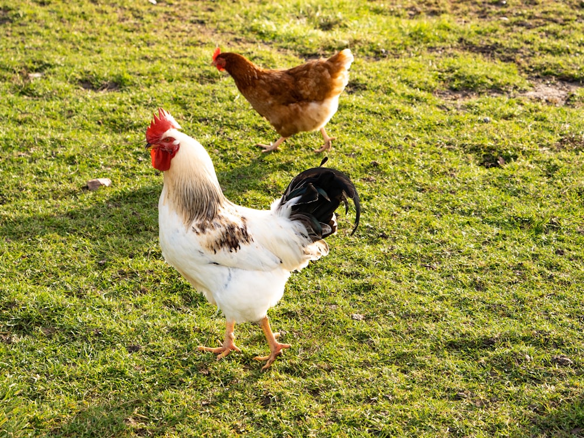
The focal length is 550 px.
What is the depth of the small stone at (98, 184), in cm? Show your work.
Edge pixels: (87, 186), (110, 179)
True size ≈ 27.4 cm
Size in the image = √((110 - 87)² + (186 - 179)²) = 24 px
Depth = focal length · true size / size in the image = 550 · 27.4 / 24 = 627.9 cm
